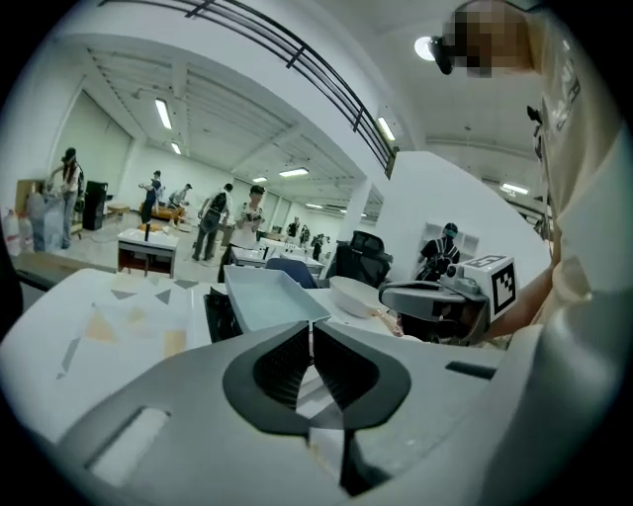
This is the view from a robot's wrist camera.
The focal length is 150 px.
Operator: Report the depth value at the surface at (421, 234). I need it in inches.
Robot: Roughly 108.5 inches.
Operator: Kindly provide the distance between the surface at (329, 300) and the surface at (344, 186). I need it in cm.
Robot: Roughly 377.0 centimeters.
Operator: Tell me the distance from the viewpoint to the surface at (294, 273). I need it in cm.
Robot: Roughly 89.5 centimeters.
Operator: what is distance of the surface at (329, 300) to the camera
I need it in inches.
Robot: Roughly 26.2 inches.
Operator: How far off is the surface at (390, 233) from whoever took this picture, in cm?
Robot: Roughly 318.2 centimeters.
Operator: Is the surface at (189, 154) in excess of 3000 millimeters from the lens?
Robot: Yes.
